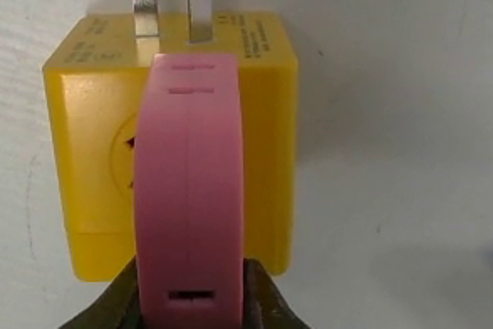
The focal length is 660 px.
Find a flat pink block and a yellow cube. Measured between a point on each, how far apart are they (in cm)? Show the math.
Flat pink block: pixel (188, 173), depth ≈ 9.6 cm
Yellow cube: pixel (91, 138), depth ≈ 14.7 cm
Offset across the image ≈ 2.7 cm
Depth offset = 14.7 - 9.6 = 5.1 cm
Straight-line distance = √(offset across the image² + depth offset²) = √(2.7² + 5.1²) = 5.8 cm
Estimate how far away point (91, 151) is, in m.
0.149
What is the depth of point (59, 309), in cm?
24.8
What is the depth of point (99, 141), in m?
0.148
